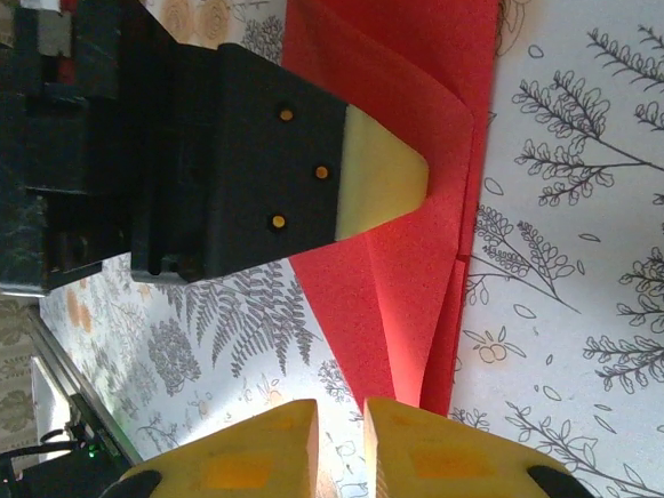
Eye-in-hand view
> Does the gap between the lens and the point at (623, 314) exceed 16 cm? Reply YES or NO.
NO.
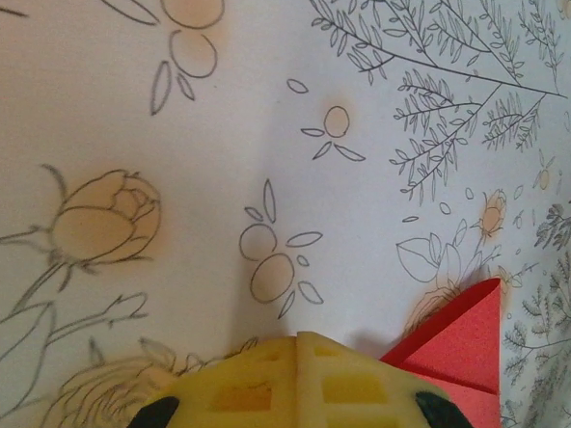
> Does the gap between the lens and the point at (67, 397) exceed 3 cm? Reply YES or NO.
YES.
